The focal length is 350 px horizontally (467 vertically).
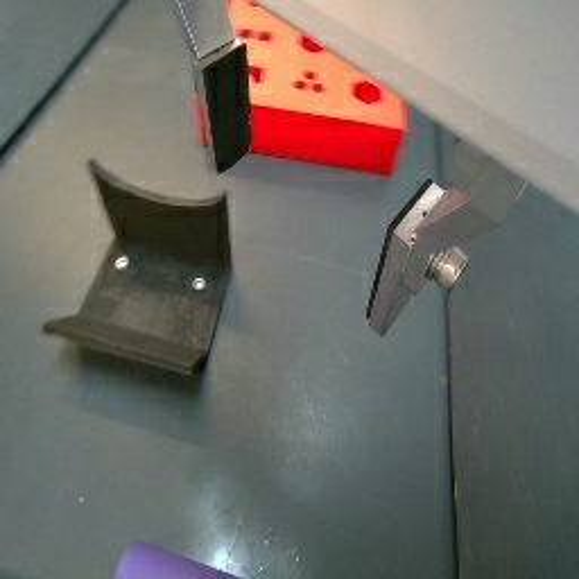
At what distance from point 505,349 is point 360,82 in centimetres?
26.9

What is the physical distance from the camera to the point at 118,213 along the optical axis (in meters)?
0.322

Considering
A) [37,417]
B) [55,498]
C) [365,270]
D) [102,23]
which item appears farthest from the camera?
[102,23]

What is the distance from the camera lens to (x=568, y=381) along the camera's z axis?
0.767 feet

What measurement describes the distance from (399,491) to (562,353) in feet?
0.444

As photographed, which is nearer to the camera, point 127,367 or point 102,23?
point 127,367

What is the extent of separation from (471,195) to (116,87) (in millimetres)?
493

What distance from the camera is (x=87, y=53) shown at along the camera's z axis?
49.2 centimetres

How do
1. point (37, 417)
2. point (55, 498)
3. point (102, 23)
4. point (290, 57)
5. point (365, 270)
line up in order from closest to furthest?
point (55, 498) → point (37, 417) → point (365, 270) → point (290, 57) → point (102, 23)

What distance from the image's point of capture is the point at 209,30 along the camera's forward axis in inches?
5.19

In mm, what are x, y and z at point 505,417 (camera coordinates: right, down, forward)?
(161, 69, 253)

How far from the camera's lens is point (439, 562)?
0.244 meters

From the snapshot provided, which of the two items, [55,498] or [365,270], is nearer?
[55,498]

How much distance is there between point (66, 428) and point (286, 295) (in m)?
0.198

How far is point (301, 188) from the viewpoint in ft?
1.307

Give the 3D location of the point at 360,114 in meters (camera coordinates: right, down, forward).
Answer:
(0.085, -0.143, 0.383)

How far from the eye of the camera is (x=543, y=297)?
26.9 centimetres

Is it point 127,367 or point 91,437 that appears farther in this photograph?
point 127,367

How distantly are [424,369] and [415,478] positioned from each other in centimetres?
7.2

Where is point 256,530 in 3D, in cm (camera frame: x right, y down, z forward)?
(-1.9, 12.8, 24.8)

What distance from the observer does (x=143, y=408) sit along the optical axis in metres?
0.281

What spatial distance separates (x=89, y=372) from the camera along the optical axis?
0.291 metres

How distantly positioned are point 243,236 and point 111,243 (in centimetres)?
12.7
